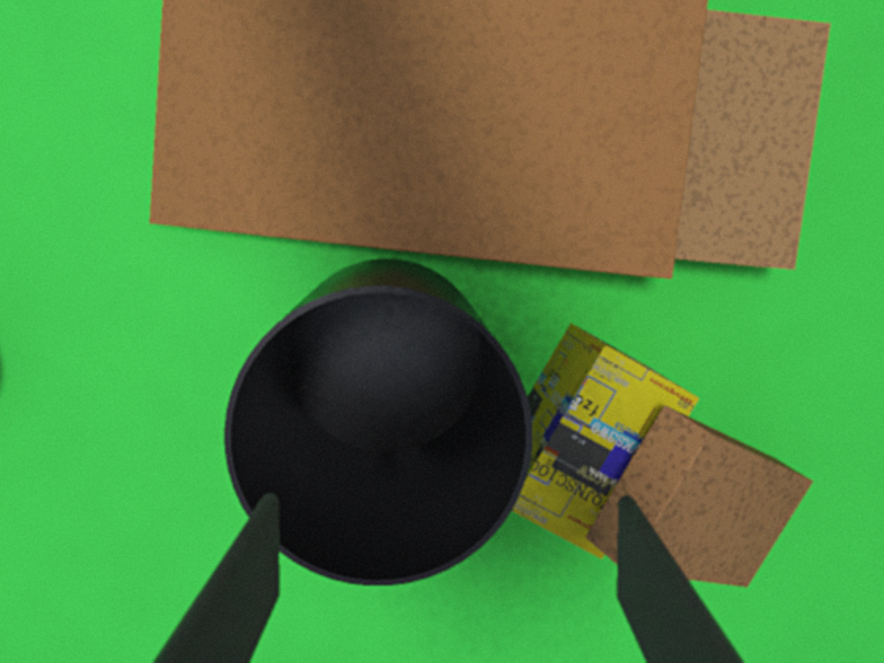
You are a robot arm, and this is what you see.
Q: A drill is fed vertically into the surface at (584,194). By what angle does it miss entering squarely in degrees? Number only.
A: 13
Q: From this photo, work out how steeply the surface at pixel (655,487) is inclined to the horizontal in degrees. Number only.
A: 52
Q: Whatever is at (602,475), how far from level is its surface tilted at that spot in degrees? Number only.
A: 0
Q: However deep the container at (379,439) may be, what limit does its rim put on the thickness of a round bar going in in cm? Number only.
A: 9.3
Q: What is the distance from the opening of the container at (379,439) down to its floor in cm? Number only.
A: 12.9
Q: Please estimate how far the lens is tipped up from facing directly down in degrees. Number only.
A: 10
